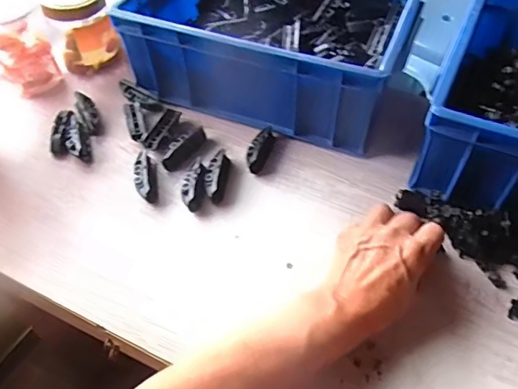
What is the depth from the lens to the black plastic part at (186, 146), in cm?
56.2
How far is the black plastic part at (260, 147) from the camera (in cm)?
56.5
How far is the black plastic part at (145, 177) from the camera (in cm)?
53.3
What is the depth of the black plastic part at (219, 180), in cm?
53.4
